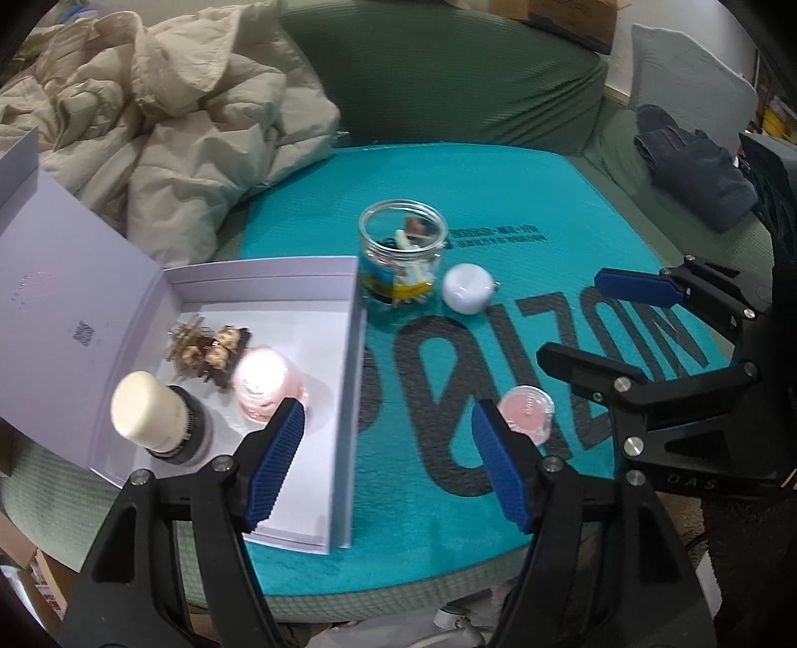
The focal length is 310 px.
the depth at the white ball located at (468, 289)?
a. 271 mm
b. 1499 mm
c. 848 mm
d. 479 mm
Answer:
a.
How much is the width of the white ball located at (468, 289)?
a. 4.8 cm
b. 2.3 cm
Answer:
a.
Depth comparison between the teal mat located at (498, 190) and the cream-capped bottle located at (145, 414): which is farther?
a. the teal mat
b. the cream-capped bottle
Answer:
a.
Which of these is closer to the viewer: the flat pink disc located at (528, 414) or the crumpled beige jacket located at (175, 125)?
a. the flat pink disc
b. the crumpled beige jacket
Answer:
a.
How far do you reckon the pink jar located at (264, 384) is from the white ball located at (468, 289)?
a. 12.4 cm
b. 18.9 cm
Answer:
b.
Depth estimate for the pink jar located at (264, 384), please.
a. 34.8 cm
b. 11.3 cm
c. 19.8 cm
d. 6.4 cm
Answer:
c.
